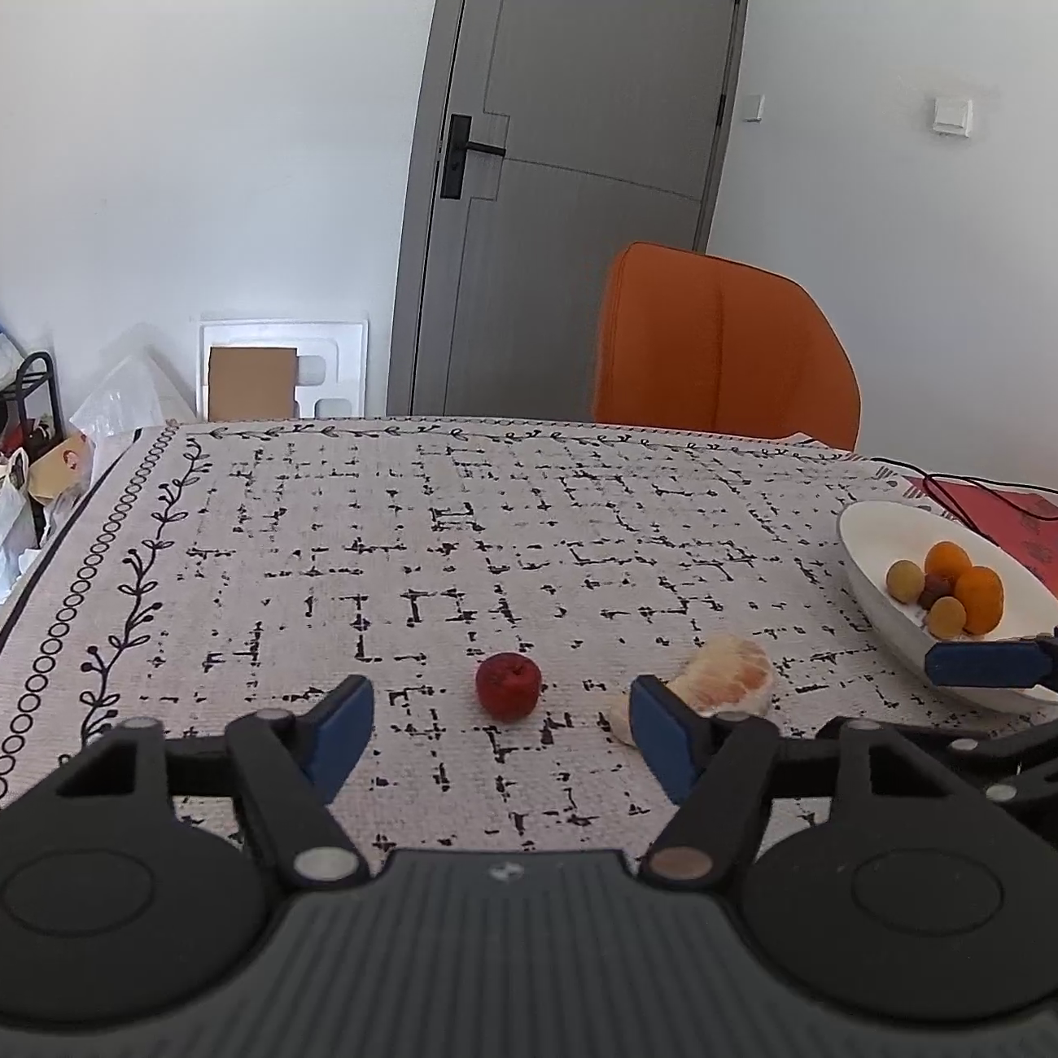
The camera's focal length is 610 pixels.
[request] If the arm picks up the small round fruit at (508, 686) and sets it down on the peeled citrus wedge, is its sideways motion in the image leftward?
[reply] no
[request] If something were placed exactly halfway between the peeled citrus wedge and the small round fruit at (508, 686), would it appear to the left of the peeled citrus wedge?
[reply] yes
